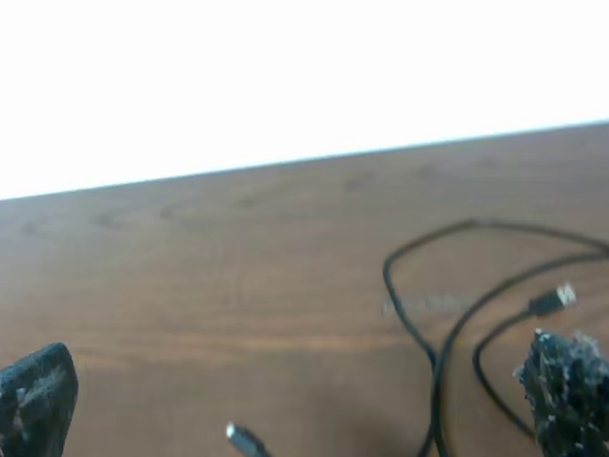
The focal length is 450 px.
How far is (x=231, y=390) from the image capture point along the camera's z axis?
33.8cm

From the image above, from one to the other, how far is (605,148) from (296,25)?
39.4cm

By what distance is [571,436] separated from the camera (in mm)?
83

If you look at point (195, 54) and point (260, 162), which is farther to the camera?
point (260, 162)

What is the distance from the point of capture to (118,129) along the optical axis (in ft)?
2.014

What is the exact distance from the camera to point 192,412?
32.6 cm

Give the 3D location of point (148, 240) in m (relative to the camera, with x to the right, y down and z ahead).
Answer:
(-0.185, 0.015, 0.526)

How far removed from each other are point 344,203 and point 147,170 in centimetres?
30.9

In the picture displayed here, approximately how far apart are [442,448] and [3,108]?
672 millimetres

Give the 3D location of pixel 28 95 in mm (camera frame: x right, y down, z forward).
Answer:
(-376, -181, 592)

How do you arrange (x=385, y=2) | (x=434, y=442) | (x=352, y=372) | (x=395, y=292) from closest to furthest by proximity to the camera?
(x=434, y=442), (x=352, y=372), (x=395, y=292), (x=385, y=2)

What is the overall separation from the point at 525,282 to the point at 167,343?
1.016 feet

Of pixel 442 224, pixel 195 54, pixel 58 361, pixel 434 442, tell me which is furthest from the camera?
pixel 195 54

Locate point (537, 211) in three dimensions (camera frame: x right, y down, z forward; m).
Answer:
(0.235, -0.017, 0.458)

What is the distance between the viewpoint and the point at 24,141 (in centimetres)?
63.1

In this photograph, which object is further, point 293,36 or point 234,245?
point 293,36

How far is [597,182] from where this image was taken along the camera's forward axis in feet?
1.582

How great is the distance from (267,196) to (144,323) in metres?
0.228

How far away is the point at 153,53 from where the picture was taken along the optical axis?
55.4 centimetres

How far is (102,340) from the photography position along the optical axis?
40.1 centimetres

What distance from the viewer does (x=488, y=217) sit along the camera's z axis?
0.464 m

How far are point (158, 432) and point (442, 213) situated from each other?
1.119ft

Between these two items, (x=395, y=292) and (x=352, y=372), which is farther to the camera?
(x=395, y=292)
